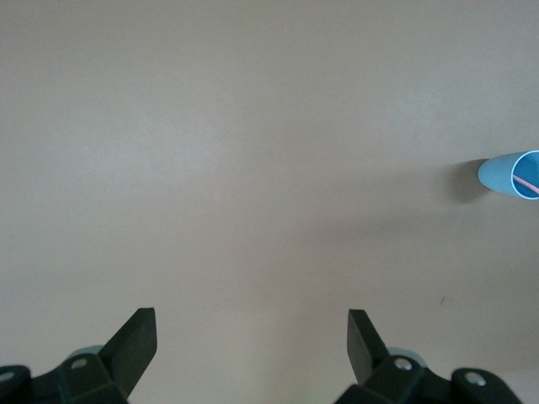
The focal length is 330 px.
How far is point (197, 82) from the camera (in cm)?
59.3
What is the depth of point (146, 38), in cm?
58.2
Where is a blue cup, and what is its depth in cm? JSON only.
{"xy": [509, 174], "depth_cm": 52.2}
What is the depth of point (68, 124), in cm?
60.2
